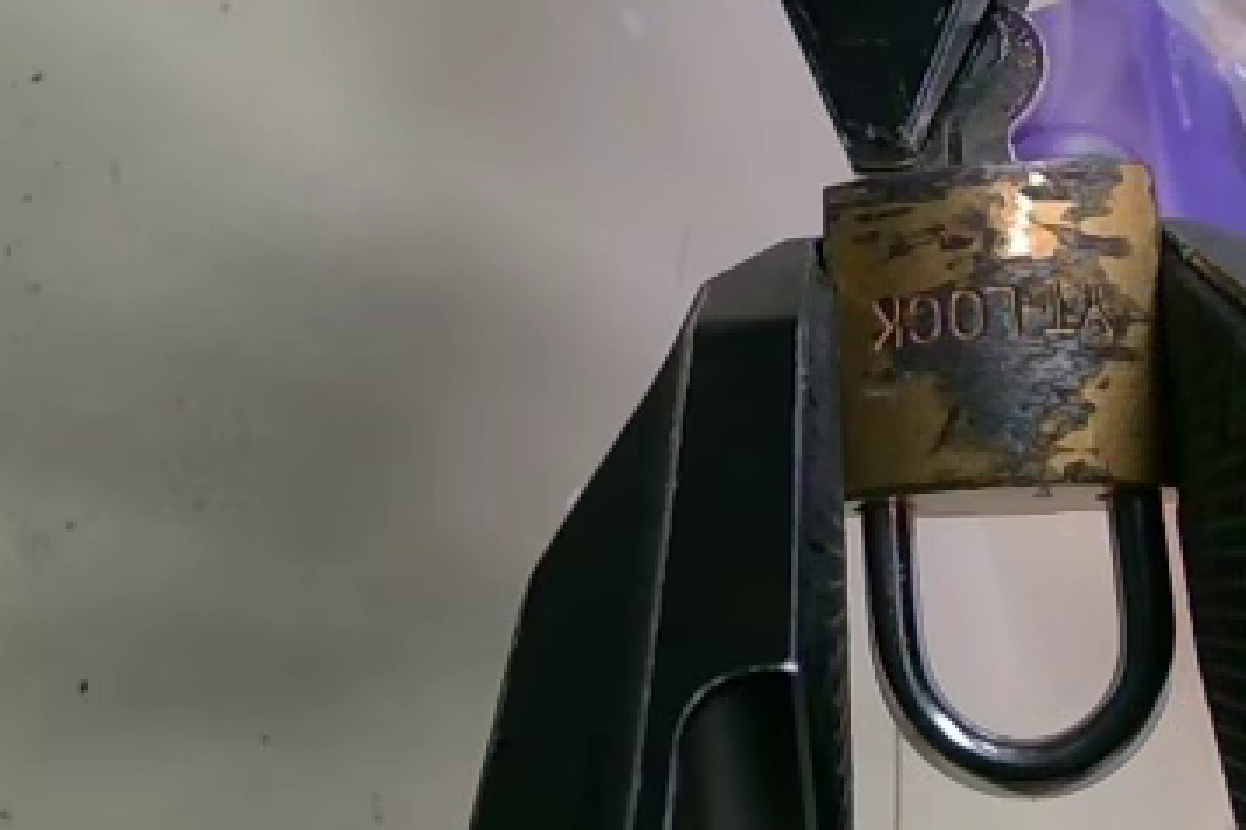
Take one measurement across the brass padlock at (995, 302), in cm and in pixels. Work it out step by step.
Actual size ≈ 2.2 cm
Endpoints: (990, 168), (1004, 486)
Size in the image = √((1004 − 990)² + (486 − 168)²) = 318 px
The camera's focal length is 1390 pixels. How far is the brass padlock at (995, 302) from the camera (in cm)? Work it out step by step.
Depth = focal length × actual size / size in the image = 1390 × 2.2 / 318 = 9.6 cm
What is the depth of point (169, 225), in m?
0.176
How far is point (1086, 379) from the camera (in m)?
0.091
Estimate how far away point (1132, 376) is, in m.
0.093
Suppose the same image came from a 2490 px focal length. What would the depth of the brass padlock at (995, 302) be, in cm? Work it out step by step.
Depth = focal length × actual size / size in the image = 2490 × 2.2 / 318 = 17.2 cm
